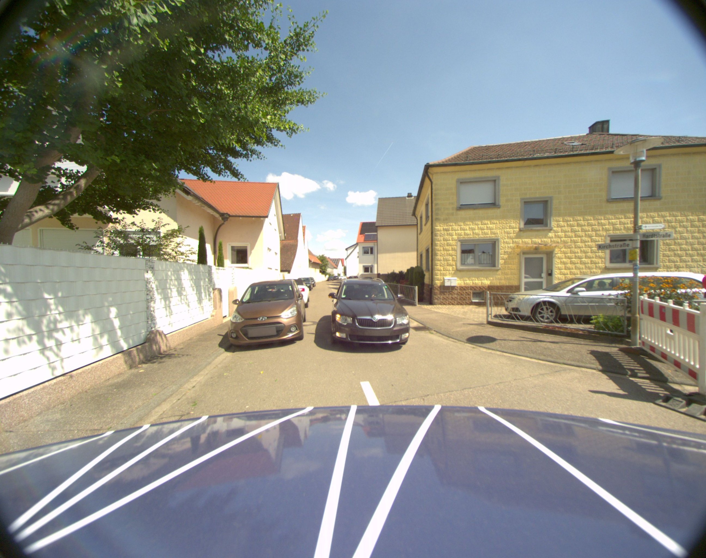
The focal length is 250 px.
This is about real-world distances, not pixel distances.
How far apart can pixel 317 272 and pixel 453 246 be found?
50.0m

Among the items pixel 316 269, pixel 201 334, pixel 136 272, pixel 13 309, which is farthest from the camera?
pixel 316 269

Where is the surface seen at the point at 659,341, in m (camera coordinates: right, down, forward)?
(4.96, 0.96, 4.03)

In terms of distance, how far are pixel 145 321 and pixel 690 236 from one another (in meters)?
19.0

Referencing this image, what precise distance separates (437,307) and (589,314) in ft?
18.4

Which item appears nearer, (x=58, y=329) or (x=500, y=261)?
(x=58, y=329)

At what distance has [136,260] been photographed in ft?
27.9

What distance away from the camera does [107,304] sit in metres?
3.99

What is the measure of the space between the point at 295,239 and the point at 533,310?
3004 centimetres

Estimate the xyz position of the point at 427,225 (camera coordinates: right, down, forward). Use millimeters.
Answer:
(4264, -3257, 14389)

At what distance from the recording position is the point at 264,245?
15.4 meters

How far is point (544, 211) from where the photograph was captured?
11.5 m

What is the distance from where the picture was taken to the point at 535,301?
6.46m

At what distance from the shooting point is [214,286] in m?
8.50

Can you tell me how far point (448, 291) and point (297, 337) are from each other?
855cm

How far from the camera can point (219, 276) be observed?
8.94 meters

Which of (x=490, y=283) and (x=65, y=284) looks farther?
(x=490, y=283)

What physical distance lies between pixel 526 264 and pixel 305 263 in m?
34.6

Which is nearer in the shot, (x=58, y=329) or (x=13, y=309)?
(x=13, y=309)

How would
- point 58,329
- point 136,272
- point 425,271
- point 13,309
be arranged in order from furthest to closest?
point 425,271 > point 136,272 > point 58,329 > point 13,309

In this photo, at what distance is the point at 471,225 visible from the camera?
1163 centimetres

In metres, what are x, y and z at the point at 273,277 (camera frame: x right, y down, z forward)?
(-6.05, -0.33, 18.47)

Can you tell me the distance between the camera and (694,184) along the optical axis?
10181mm
